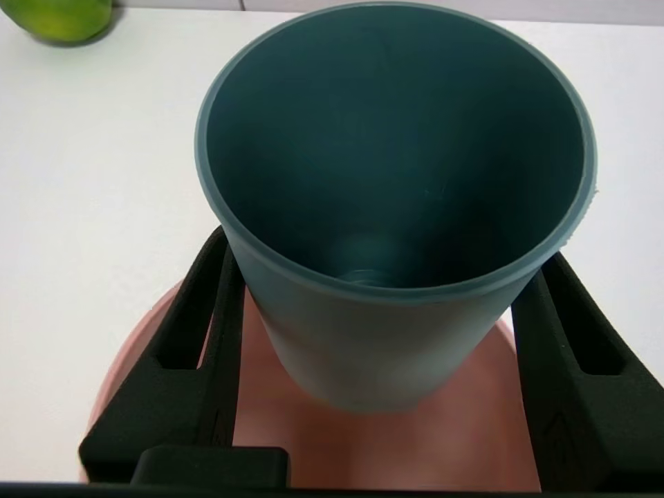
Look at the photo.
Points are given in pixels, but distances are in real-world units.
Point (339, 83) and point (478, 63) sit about 35mm from each other.
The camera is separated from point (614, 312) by 240mm.
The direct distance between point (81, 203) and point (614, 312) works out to 333mm.
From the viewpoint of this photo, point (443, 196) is 137mm away.
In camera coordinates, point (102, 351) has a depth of 249mm.
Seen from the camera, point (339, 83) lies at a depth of 117mm.
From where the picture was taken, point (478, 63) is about 105mm away.
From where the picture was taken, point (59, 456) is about 223mm away.
